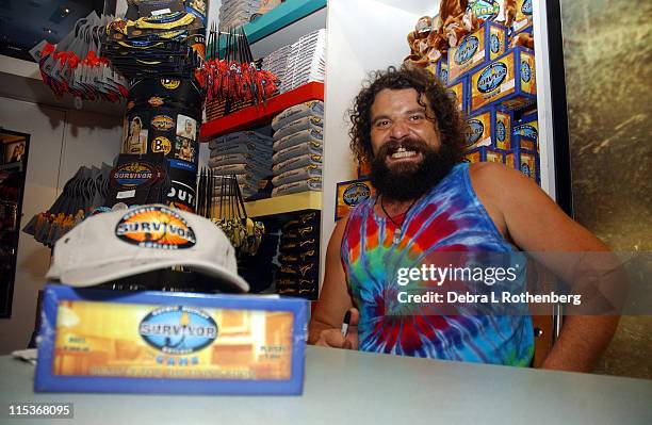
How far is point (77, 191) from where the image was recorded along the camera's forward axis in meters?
2.29

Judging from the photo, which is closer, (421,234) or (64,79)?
(421,234)

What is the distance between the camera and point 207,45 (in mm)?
3248

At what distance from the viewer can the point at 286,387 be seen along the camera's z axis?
0.55 metres

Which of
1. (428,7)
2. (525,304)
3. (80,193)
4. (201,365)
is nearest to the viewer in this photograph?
(201,365)

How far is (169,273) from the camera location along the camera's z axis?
97cm

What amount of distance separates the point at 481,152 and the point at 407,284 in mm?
668

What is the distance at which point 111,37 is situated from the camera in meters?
2.44

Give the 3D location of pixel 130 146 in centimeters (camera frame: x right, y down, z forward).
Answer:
(-95, -32, 244)

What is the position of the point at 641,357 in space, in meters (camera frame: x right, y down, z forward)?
(0.95, 0.44, 1.51)

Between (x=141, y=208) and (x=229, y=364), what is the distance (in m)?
0.22

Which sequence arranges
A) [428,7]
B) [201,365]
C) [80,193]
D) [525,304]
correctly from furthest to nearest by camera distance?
[428,7]
[80,193]
[525,304]
[201,365]

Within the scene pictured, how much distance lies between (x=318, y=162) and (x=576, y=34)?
1.27 m

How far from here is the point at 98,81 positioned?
2.50 m

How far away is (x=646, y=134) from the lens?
1.53 meters

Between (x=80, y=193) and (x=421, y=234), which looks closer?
(x=421, y=234)

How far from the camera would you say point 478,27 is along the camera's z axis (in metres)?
2.04

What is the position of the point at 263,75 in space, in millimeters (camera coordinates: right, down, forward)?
(-329, -726, 2650)

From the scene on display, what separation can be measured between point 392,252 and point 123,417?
4.11 ft

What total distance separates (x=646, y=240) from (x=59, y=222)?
7.36 feet

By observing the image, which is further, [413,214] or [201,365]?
[413,214]

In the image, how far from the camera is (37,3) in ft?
10.9

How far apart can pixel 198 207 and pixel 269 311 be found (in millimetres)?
2343
